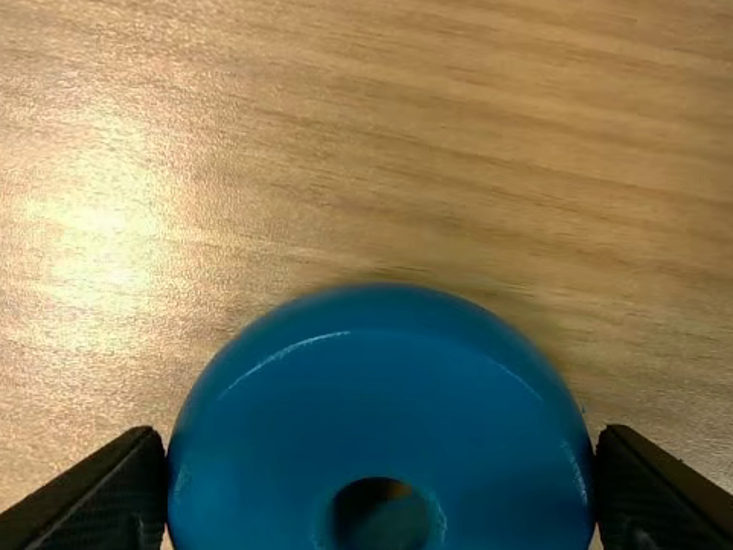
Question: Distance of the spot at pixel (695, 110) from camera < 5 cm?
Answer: Nope.

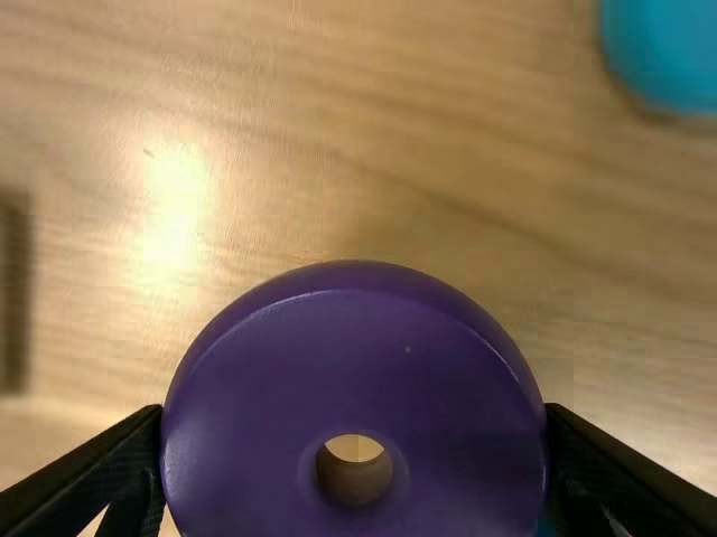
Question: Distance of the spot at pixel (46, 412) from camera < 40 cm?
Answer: Yep.

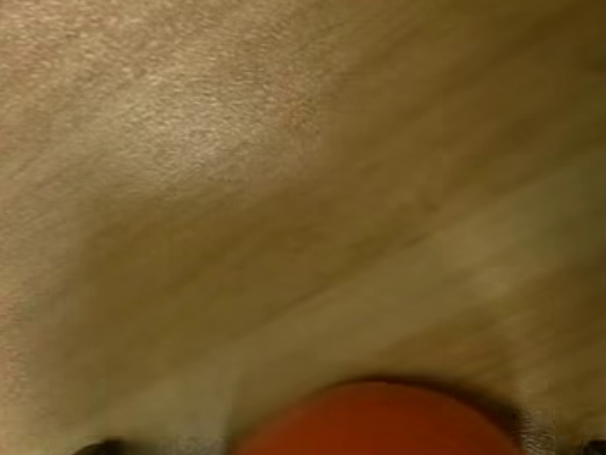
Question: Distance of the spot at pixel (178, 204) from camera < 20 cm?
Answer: Yep.

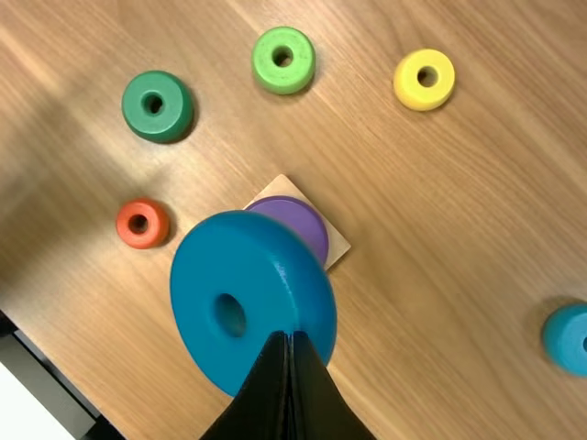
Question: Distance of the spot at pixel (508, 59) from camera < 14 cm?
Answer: Nope.

